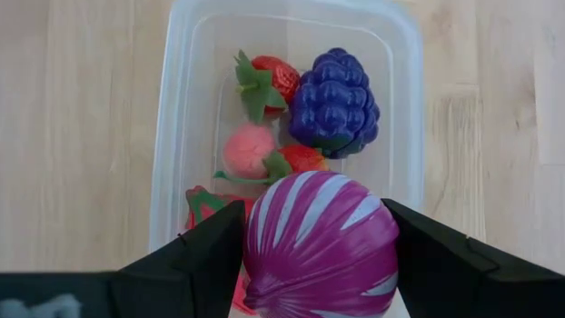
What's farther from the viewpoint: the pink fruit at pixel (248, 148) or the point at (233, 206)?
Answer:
pink fruit at pixel (248, 148)
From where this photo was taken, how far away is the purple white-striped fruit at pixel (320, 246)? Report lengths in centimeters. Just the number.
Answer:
7.8
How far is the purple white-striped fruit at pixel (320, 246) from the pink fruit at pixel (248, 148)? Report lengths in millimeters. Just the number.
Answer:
83
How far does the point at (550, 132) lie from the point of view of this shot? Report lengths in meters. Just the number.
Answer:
0.220
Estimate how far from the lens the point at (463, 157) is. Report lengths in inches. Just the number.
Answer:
8.2
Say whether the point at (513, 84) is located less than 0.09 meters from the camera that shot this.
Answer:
nope
